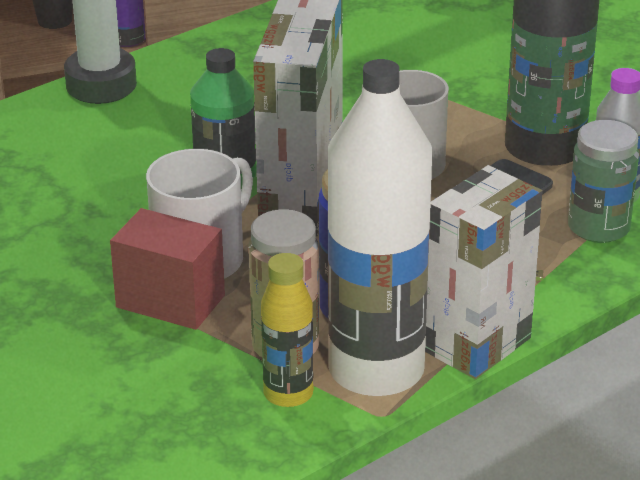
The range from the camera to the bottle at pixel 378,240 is 1.51 metres.
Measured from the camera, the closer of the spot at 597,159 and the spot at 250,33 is the spot at 597,159.
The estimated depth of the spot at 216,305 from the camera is 1.72 metres.
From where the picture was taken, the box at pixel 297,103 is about 1.73 metres away.
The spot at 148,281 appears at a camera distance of 1.68 metres.
